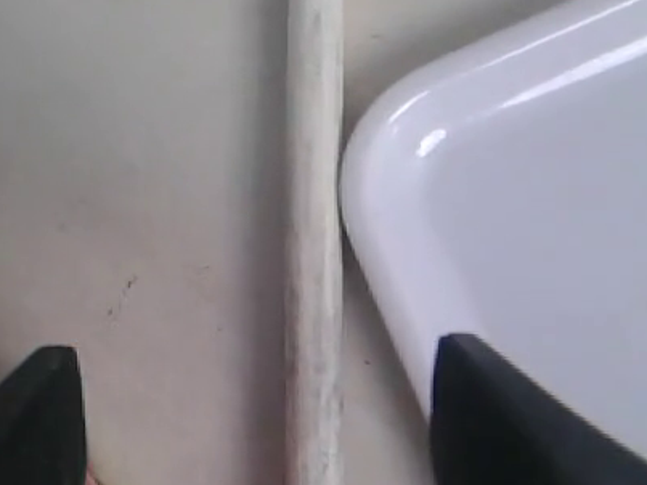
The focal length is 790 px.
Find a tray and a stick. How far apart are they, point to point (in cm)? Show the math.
Tray: at (569, 228), depth ≈ 17.9 cm
Stick: at (313, 228), depth ≈ 18.4 cm
Gap in the image plane ≈ 5.7 cm
Depth gap = 18.4 - 17.9 = 0.5 cm
Distance = √(gap in the image plane² + depth gap²) = √(5.7² + 0.5²) = 5.7 cm
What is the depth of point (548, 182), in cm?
18.3
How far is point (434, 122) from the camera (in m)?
0.19
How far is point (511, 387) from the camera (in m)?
0.10
